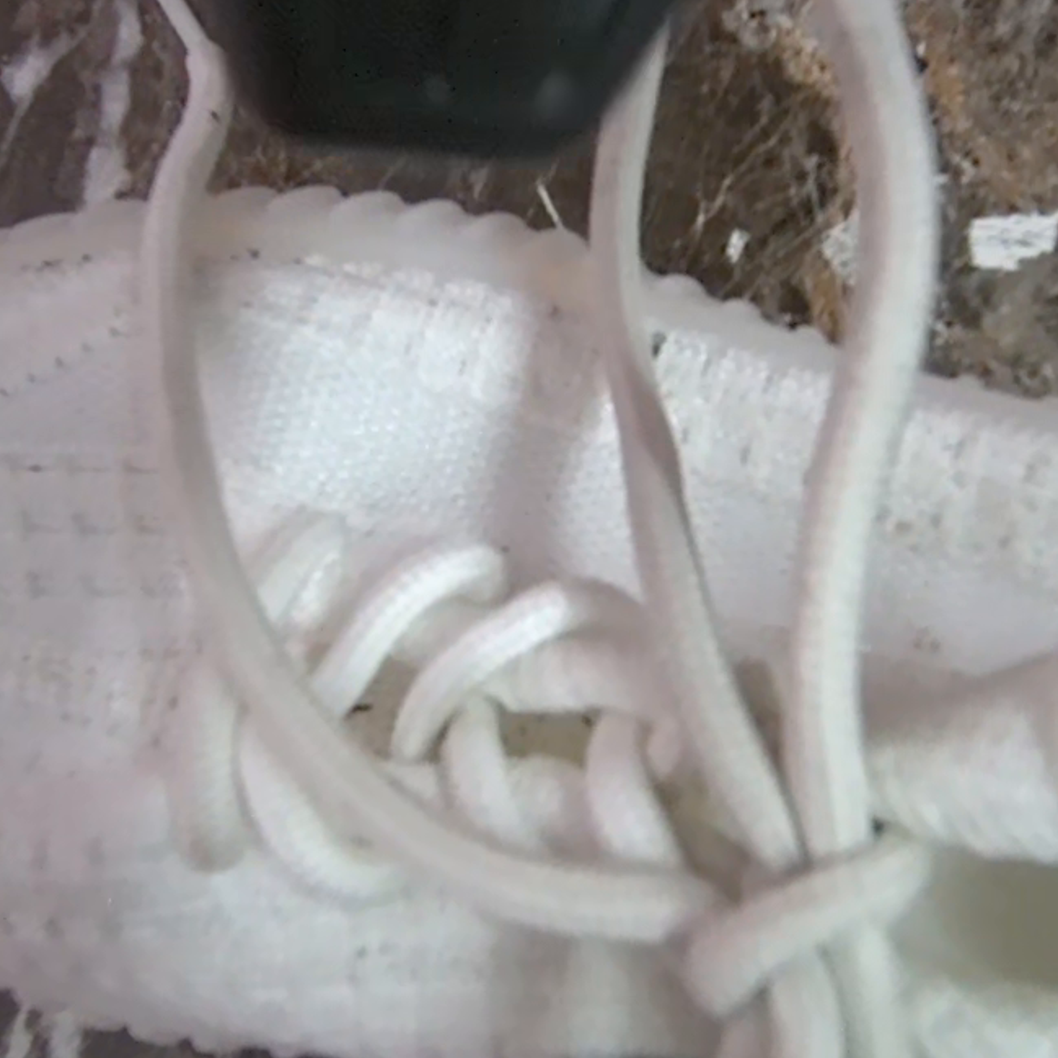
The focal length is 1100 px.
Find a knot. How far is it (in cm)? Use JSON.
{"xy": [845, 899], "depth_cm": 7.0}
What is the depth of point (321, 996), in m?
0.102
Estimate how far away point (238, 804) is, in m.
0.097
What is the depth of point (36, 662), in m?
0.120
